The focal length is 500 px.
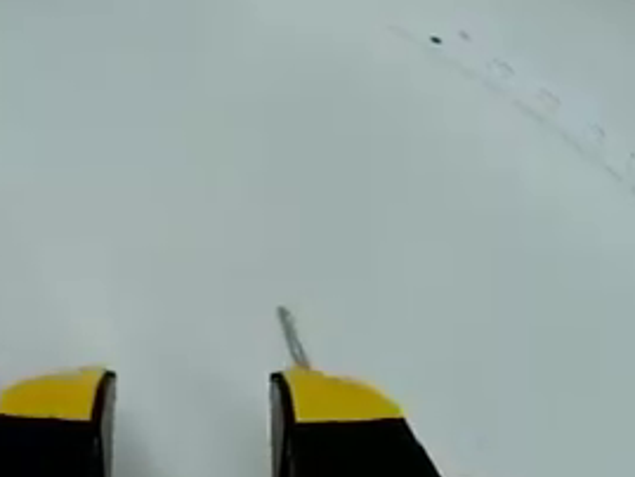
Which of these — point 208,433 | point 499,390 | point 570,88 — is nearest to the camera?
point 208,433

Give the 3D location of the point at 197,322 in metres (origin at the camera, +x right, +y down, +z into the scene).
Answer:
(-0.042, 0.031, 0.176)

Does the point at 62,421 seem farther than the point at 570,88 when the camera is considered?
No

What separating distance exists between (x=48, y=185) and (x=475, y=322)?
19.4 centimetres

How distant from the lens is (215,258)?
0.20 metres

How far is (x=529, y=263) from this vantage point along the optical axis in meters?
0.23

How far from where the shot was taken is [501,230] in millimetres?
239

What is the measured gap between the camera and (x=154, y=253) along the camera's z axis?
7.43 inches

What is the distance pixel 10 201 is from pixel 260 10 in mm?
226

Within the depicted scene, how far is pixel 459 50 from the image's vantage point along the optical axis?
34.5 centimetres

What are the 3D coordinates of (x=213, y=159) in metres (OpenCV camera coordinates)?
(-0.048, -0.037, 0.227)

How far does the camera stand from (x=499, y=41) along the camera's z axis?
0.37 m

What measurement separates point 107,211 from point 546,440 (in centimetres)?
20.6

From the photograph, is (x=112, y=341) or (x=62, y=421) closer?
(x=62, y=421)

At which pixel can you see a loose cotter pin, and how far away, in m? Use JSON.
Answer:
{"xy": [289, 338], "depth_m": 0.181}

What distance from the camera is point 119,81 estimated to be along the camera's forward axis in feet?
0.82

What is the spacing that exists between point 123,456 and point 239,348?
0.06 metres

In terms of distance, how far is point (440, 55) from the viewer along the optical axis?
1.098ft
